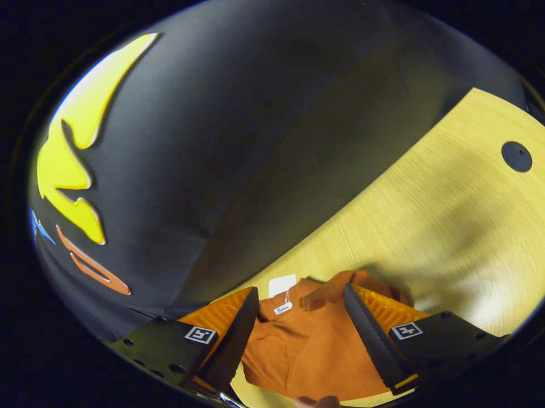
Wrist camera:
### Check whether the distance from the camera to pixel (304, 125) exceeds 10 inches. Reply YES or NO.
NO

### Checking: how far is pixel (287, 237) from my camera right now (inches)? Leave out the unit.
13.8

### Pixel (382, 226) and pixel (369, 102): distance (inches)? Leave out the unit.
7.9

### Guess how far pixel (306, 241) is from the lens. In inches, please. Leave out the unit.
14.5

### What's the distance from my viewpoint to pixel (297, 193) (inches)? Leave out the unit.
10.0

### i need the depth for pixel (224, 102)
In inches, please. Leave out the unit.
5.3

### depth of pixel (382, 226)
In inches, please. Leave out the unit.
9.3

